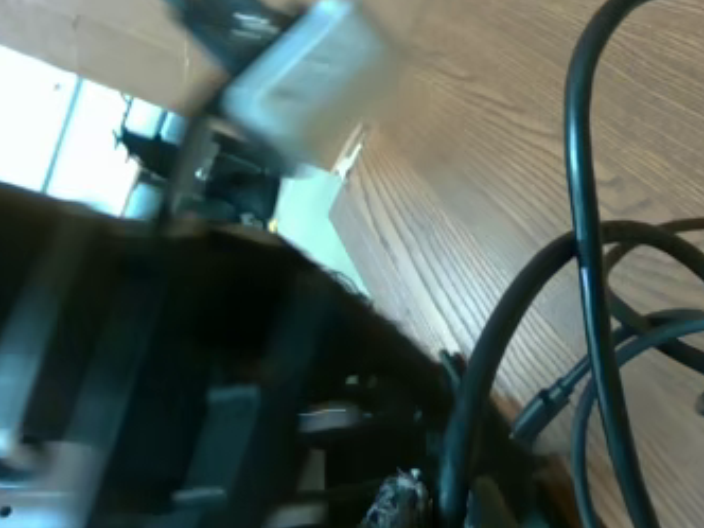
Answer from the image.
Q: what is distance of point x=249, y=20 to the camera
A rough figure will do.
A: The camera is 6 inches from point x=249, y=20.
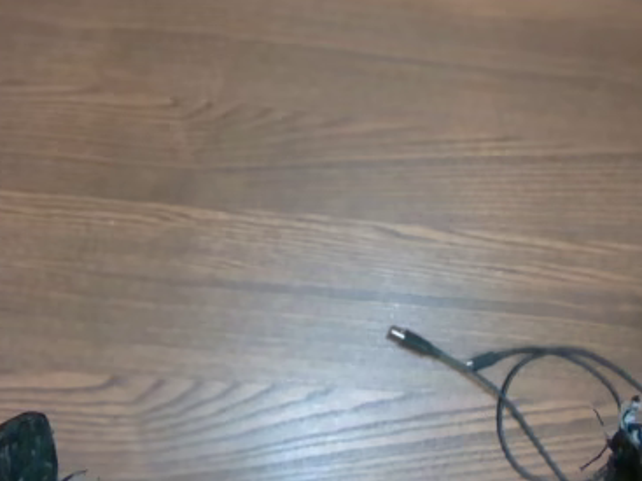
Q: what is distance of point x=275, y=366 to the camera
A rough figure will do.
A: The camera is 19 inches from point x=275, y=366.
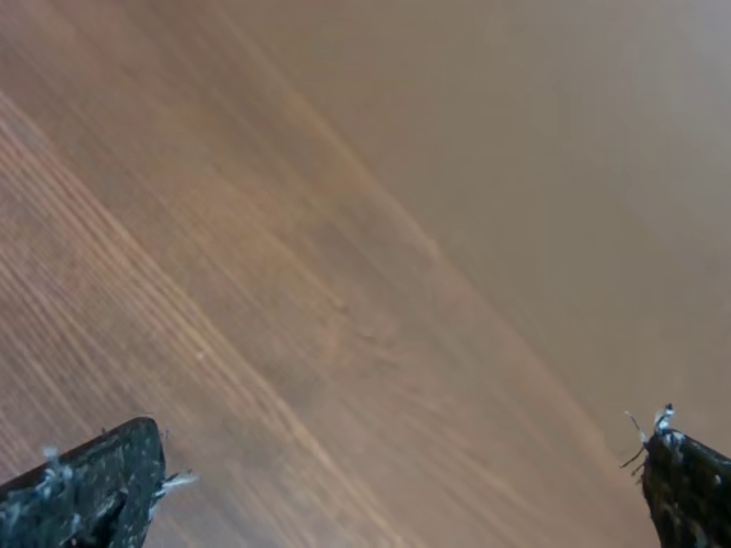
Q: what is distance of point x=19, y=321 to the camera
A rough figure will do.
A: The camera is 10 inches from point x=19, y=321.
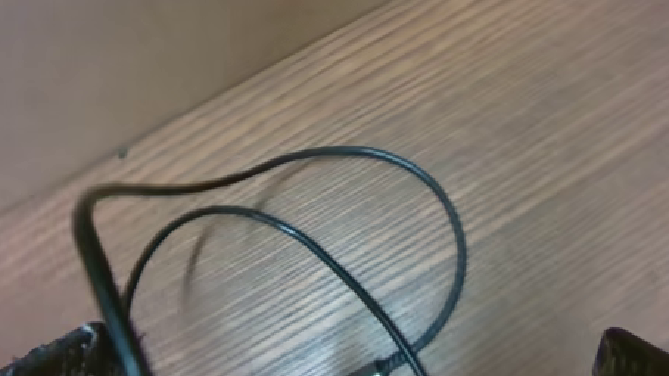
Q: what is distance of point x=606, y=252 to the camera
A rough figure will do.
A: The camera is 10 inches from point x=606, y=252.
